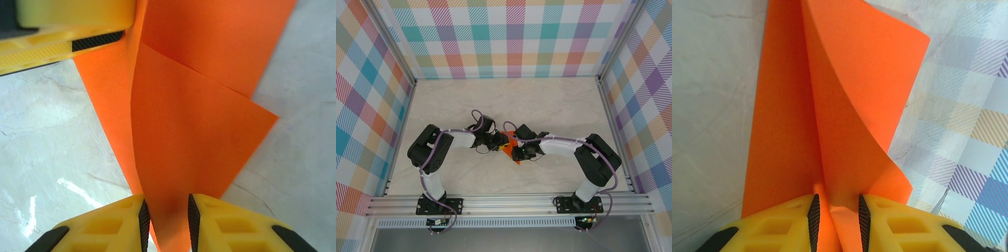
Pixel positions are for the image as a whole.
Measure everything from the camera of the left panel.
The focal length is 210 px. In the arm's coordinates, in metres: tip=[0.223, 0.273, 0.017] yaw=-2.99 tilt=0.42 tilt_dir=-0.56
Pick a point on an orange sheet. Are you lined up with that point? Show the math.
Orange sheet: pixel (199, 120)
Spot straight below the gripper: (168, 204)
Offset right in the image ~ 0.014 m
Offset up in the image ~ 0.038 m
Image right, in the arm's axes = (cos(yaw), sin(yaw)) = (cos(-2.99), sin(-2.99)) = (-0.989, -0.151)
Image up, in the arm's axes = (-sin(yaw), cos(yaw)) = (0.151, -0.989)
Move = offset right * image right + offset up * image up = 0.014 * (-0.989, -0.151) + 0.038 * (0.151, -0.989) = (-0.008, -0.040) m
Target = tip + move = (0.223, 0.273) + (-0.008, -0.040) = (0.215, 0.233) m
Length of the move = sqrt((-0.008)**2 + (-0.040)**2) = 0.041 m
Lined up (within 0.02 m)? 0.041 >= 0.02, so no
